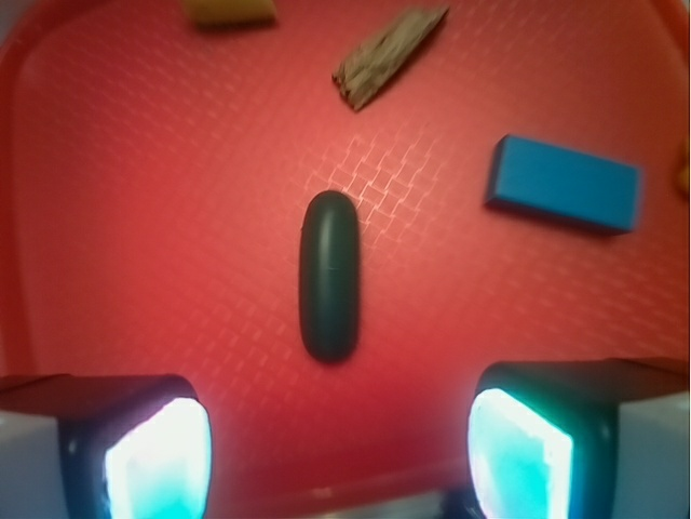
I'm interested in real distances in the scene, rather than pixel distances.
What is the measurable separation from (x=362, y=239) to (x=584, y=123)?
120 millimetres

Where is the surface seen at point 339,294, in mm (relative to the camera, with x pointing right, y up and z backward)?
(5, -12, -143)

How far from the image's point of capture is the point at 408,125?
0.552 feet

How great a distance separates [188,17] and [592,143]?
8.55 inches

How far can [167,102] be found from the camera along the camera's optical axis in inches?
7.14

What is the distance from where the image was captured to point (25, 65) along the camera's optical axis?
19.5 cm

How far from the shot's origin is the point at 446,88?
0.168 m

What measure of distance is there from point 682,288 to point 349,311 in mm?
158

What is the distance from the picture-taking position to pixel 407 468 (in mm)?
149

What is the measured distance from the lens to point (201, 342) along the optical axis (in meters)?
0.169

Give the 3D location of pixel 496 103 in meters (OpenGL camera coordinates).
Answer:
(0.080, 0.077, -0.165)

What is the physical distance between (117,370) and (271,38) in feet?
0.610

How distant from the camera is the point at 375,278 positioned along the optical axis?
0.164 meters

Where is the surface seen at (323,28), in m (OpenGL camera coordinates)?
(-0.003, 0.120, -0.176)

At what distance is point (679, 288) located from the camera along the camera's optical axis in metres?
0.149

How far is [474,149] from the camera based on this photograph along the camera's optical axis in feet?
0.540

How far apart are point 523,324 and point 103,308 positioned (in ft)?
0.664
